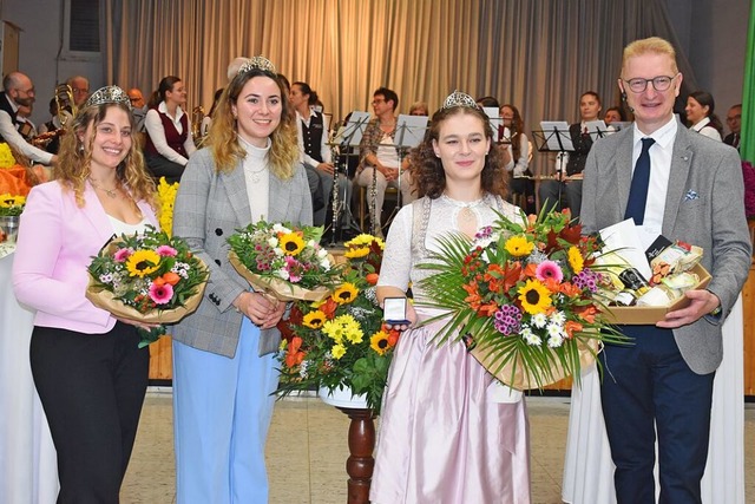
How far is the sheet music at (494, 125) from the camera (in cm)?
946.1
